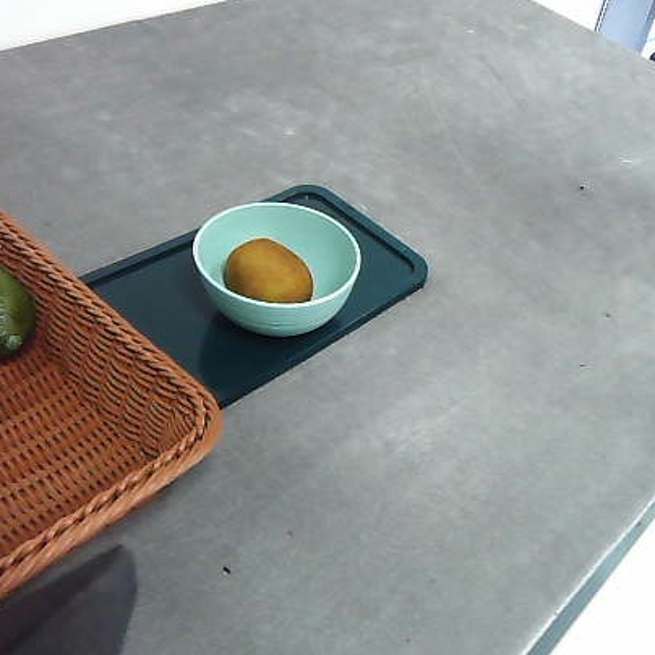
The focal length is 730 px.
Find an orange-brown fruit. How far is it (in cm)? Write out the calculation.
Position in the image: (266, 268)
Opposite edges: (226, 261), (312, 279)
Apparent size = √((312 − 226)² + (279 − 261)²) = 88 px
Real size ≈ 6.4 cm
Distance from the camera = focal length × real size ÷ apparent size = 730 × 6.4 ÷ 88 = 53.1 cm
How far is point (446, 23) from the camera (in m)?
1.00
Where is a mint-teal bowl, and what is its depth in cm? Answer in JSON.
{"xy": [282, 313], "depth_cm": 52.0}
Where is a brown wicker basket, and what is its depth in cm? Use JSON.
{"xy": [44, 435], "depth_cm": 46.0}
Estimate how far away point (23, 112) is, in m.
0.70
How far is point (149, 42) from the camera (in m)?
0.83
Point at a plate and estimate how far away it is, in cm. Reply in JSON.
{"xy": [385, 271], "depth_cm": 62.8}
